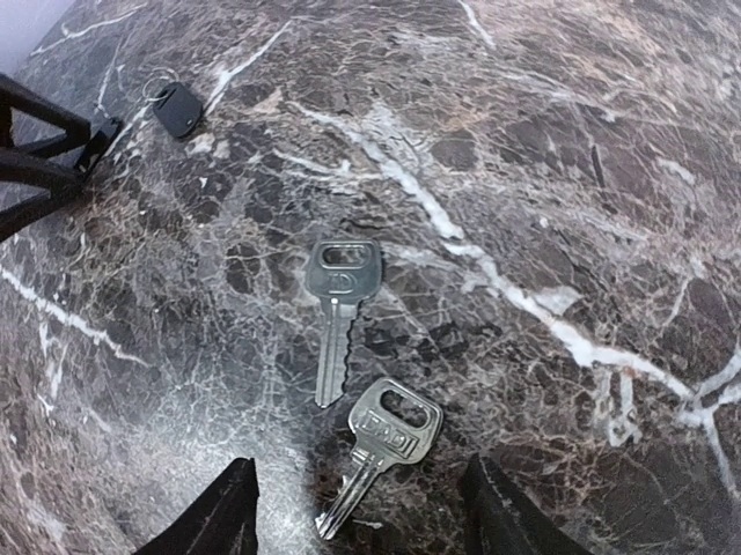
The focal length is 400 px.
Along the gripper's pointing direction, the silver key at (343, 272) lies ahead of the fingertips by 5.0 centimeters.
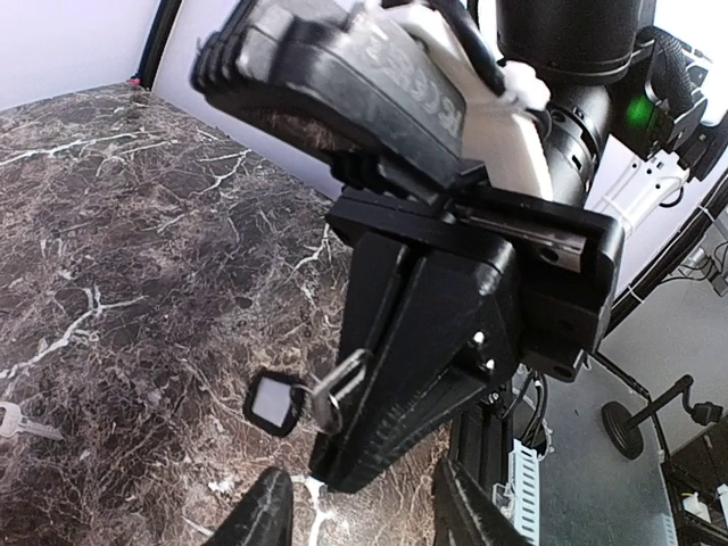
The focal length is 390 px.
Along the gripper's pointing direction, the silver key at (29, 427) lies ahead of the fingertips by 5.8 centimeters.
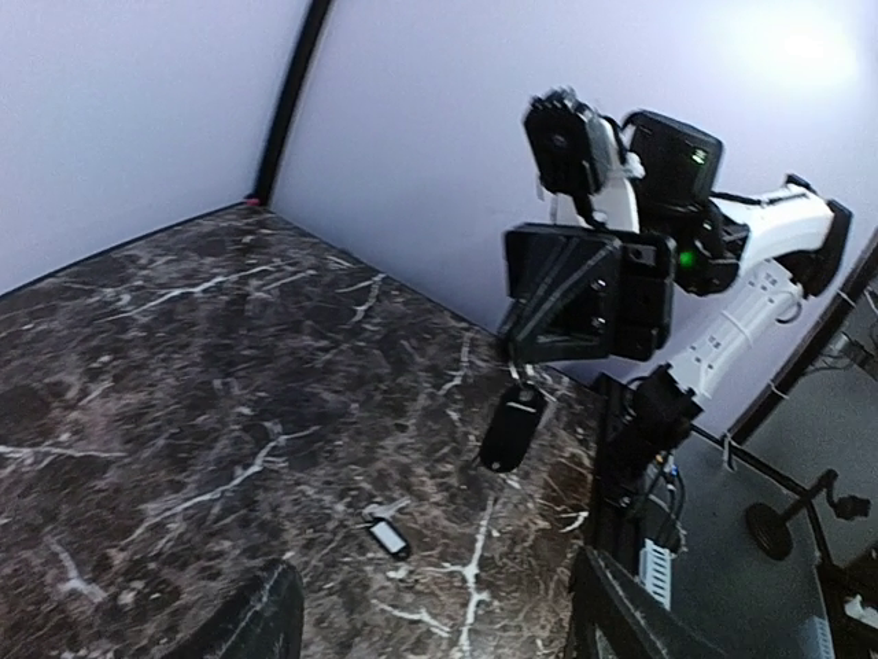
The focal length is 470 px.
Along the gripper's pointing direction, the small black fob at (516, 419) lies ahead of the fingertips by 12.4 centimeters.
